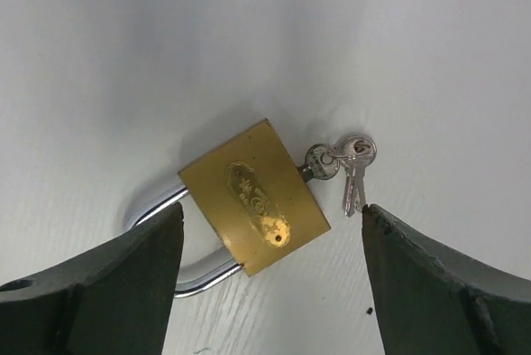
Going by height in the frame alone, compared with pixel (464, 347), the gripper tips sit higher.
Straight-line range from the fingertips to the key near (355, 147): 7.8 centimetres.
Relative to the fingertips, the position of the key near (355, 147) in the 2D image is higher.
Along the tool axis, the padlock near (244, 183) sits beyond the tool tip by 3.0 centimetres.
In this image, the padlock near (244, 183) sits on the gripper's left.
